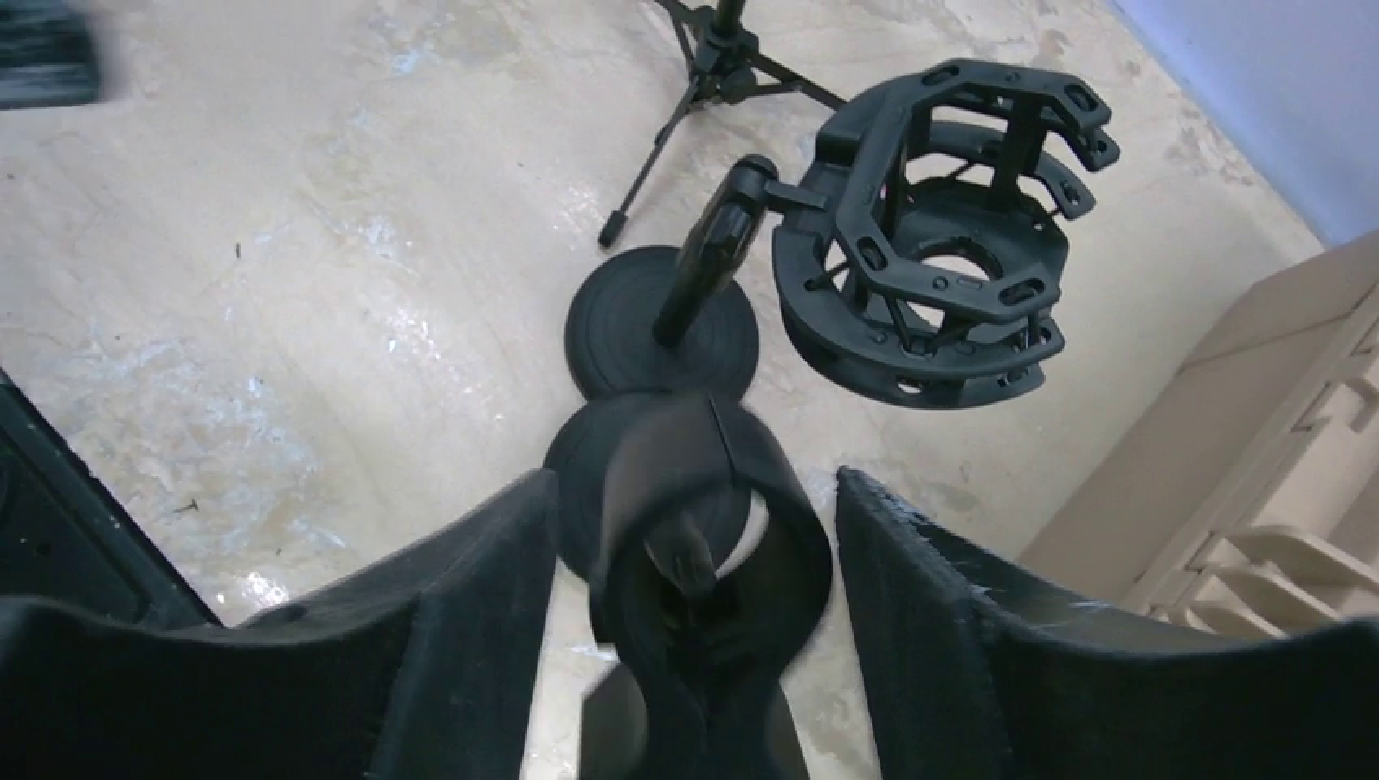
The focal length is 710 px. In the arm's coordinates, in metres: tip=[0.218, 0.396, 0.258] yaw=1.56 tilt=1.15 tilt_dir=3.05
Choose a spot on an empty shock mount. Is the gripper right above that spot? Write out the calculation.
Empty shock mount: at (934, 244)
Spot straight below the gripper: (693, 524)
Offset right in the image ≈ 0.090 m
Offset up in the image ≈ 0.104 m
Image right, in the arm's axes = (cos(yaw), sin(yaw)) = (cos(1.56), sin(1.56)) = (0.011, 1.000)
Image up, in the arm's axes = (-sin(yaw), cos(yaw)) = (-1.000, 0.011)
Move = offset right × image right + offset up × image up = 0.090 × (0.011, 1.000) + 0.104 × (-1.000, 0.011) = (-0.103, 0.091) m
Target = tip + move = (0.218, 0.396) + (-0.103, 0.091) = (0.115, 0.487) m
Distance to move = √((-0.103)² + 0.091²) = 0.137 m
Lined up (within 0.02 m)? 0.137 ≥ 0.02, so no
